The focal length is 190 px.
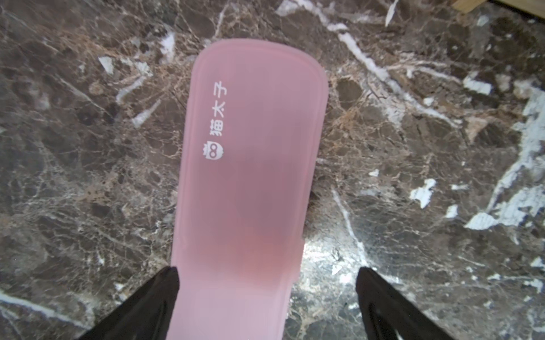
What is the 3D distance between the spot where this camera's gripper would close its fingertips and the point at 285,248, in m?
0.023

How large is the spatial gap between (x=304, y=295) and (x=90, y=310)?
0.156 meters

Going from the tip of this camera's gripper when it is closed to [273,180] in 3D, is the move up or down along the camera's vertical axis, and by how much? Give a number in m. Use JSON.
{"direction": "up", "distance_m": 0.045}

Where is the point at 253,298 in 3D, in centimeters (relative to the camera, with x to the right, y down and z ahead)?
(-0.8, 7.5, 11.8)

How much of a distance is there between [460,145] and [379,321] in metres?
0.116

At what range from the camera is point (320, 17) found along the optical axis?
0.115m

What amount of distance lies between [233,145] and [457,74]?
0.473ft

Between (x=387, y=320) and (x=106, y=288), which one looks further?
(x=106, y=288)

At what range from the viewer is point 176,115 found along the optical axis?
12.2 cm

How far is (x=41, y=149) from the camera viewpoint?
0.124 meters

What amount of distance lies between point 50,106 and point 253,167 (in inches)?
5.38

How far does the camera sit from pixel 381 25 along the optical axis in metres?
0.115

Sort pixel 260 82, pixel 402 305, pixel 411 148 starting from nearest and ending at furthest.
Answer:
pixel 402 305 → pixel 260 82 → pixel 411 148

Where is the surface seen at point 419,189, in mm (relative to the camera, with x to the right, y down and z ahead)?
(103, 13, 127)

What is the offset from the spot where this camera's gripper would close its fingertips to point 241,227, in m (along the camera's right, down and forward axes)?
(-0.014, -0.019, 0.015)

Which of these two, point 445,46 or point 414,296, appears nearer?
point 445,46

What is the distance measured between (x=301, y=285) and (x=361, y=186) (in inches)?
3.07

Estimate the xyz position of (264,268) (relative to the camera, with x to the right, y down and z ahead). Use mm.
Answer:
(-1, 56, 115)

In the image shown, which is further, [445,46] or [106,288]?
[106,288]

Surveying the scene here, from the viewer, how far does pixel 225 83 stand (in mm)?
100

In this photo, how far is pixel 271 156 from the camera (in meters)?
0.105

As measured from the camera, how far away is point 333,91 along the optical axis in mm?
120

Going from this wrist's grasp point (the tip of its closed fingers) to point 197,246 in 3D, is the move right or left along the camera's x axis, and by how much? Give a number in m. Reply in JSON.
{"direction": "left", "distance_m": 0.040}

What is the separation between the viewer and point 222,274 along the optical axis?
0.116 metres

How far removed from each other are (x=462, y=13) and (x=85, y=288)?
300mm

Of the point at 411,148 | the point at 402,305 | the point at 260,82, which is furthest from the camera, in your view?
the point at 411,148

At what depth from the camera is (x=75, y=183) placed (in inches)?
5.01
